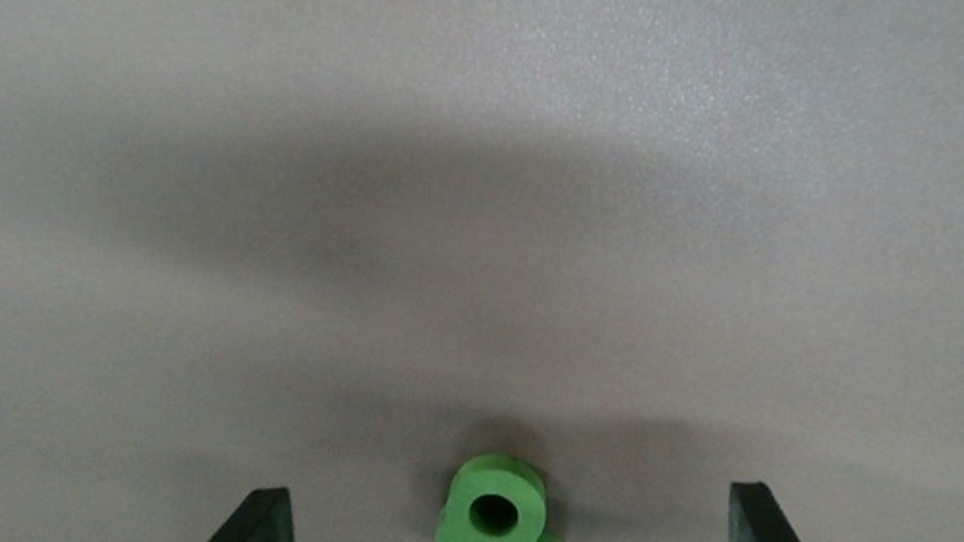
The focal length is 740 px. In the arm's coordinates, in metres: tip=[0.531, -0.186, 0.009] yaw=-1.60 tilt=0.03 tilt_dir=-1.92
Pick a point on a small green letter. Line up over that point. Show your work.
Small green letter: pixel (499, 519)
Where the gripper would land: (513, 483)
Offset right in the image ≈ -0.004 m
Offset up in the image ≈ -0.012 m
Image right, in the arm's axes = (cos(yaw), sin(yaw)) = (cos(-1.60), sin(-1.60)) = (-0.029, -1.000)
Image up, in the arm's axes = (-sin(yaw), cos(yaw)) = (1.000, -0.029)
Move = offset right × image right + offset up × image up = -0.004 × (-0.029, -1.000) + (-0.012) × (1.000, -0.029) = (-0.012, 0.004) m
Goal = tip + move = (0.531, -0.186) + (-0.012, 0.004) = (0.519, -0.182) m
Length of the move = √((-0.012)² + 0.004²) = 0.013 m
Already lined up (within 0.02 m)? 0.013 < 0.02, so yes
